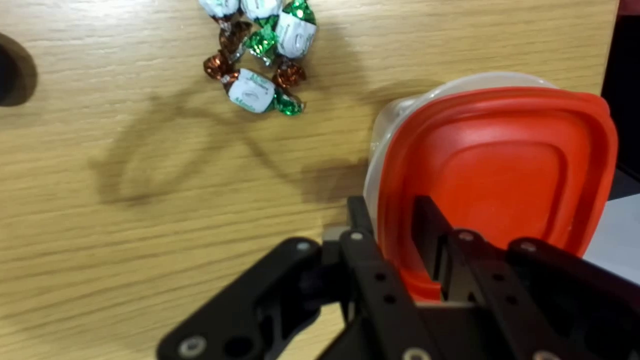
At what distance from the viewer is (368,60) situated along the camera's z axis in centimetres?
21.9

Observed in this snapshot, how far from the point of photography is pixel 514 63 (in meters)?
0.24

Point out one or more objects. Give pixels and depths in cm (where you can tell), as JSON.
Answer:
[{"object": "table", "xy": [149, 250], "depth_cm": 24.0}, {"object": "red lid", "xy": [505, 170], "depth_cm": 17.8}, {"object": "sweets", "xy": [263, 41], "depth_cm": 19.8}, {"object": "lunch box", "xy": [395, 118]}]

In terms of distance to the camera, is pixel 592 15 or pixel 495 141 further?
pixel 592 15

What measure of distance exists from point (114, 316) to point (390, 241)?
0.20 m

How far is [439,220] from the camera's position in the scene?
0.14 m

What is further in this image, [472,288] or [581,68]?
[581,68]

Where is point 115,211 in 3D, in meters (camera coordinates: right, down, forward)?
(-0.127, 0.018, 0.225)

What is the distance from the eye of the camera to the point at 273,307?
101mm

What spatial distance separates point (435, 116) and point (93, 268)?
228 mm

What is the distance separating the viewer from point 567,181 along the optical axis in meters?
0.18

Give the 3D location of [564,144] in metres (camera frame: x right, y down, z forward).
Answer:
(0.113, -0.017, 0.172)

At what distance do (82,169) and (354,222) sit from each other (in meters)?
0.17

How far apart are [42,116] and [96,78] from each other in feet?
0.12

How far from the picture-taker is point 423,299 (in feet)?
0.62

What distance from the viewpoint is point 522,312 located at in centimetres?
8.3

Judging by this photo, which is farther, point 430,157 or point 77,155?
point 77,155

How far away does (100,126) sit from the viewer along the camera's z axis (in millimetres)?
203
